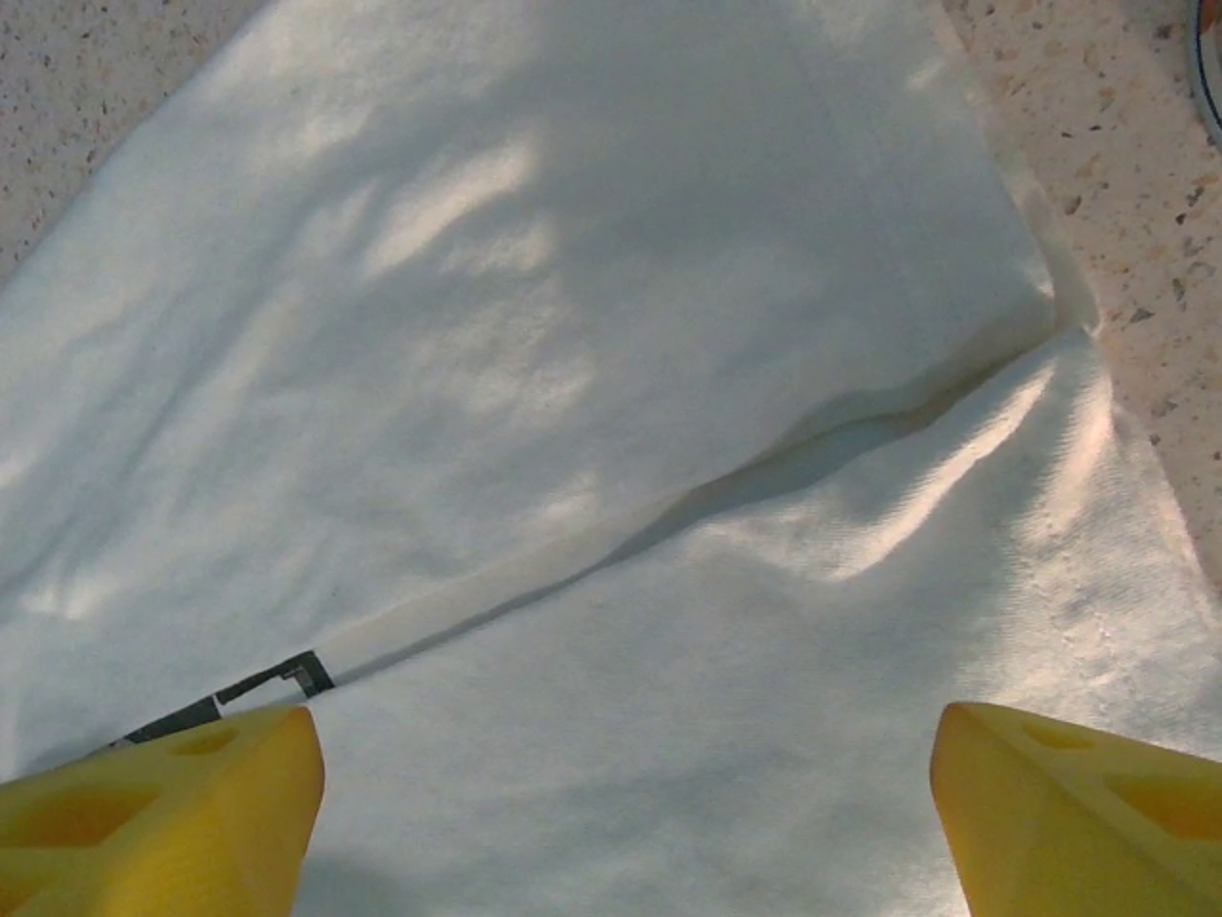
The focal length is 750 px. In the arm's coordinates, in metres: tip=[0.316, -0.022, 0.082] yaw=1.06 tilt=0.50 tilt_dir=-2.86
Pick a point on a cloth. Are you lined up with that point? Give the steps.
Cloth: pixel (634, 339)
Going straight down, the gripper lands at: (744, 591)
Error right in the image ≈ -0.023 m
Error up in the image ≈ 0.054 m
Image right, in the arm's axes = (cos(yaw), sin(yaw)) = (cos(1.06), sin(1.06)) = (0.489, 0.872)
Image up, in the arm's axes = (-sin(yaw), cos(yaw)) = (-0.872, 0.489)
Move = error right × image right + error up × image up = -0.023 × (0.489, 0.872) + 0.054 × (-0.872, 0.489) = (-0.058, 0.006) m
New position = tip + move = (0.316, -0.022) + (-0.058, 0.006) = (0.258, -0.016) m
Length of the move = √((-0.058)² + 0.006²) = 0.058 m
Lined up (within 0.02 m)? 0.058 ≥ 0.02, so no
